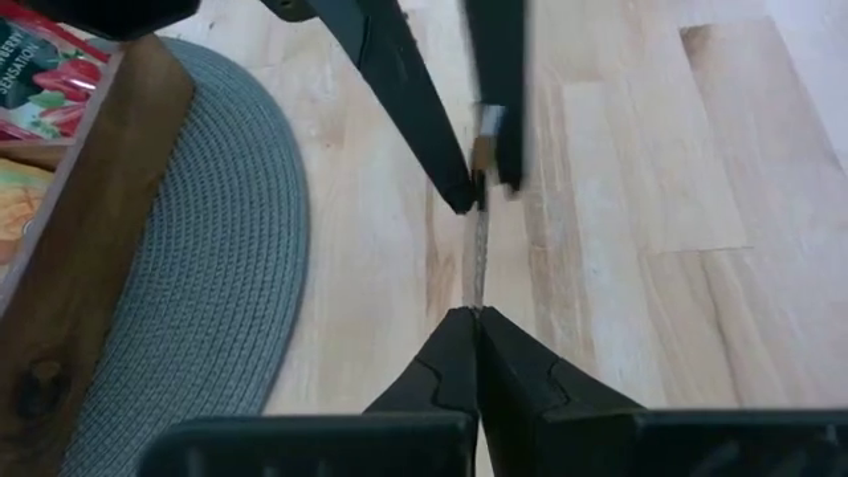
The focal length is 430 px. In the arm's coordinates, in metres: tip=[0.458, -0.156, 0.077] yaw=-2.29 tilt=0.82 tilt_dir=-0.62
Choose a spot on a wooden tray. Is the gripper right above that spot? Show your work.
Wooden tray: at (62, 284)
Spot straight below the gripper: (472, 372)
Gap right in the picture ≈ -0.181 m
Gap up in the picture ≈ 0.035 m
Picture right, in the arm's axes = (cos(yaw), sin(yaw)) = (cos(-2.29), sin(-2.29)) = (-0.659, -0.752)
Picture up, in the arm's axes = (-sin(yaw), cos(yaw)) = (0.752, -0.659)
Move = gap right * picture right + gap up * picture up = -0.181 * (-0.659, -0.752) + 0.035 * (0.752, -0.659) = (0.146, 0.113) m
Goal = tip + move = (0.458, -0.156) + (0.146, 0.113) = (0.604, -0.043) m
Length of the move = sqrt(0.146^2 + 0.113^2) = 0.185 m
Lined up (within 0.02 m)? 0.185 >= 0.02, so no
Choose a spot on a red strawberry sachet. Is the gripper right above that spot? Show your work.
Red strawberry sachet: at (51, 64)
Spot straight below the gripper: (472, 372)
Gap right in the picture ≈ -0.212 m
Gap up in the picture ≈ 0.149 m
Picture right, in the arm's axes = (cos(yaw), sin(yaw)) = (cos(-2.29), sin(-2.29)) = (-0.659, -0.752)
Picture up, in the arm's axes = (-sin(yaw), cos(yaw)) = (0.752, -0.659)
Move = gap right * picture right + gap up * picture up = -0.212 * (-0.659, -0.752) + 0.149 * (0.752, -0.659) = (0.252, 0.061) m
Goal = tip + move = (0.458, -0.156) + (0.252, 0.061) = (0.710, -0.095) m
Length of the move = sqrt(0.252^2 + 0.061^2) = 0.259 m
Lined up (within 0.02 m)? 0.259 >= 0.02, so no
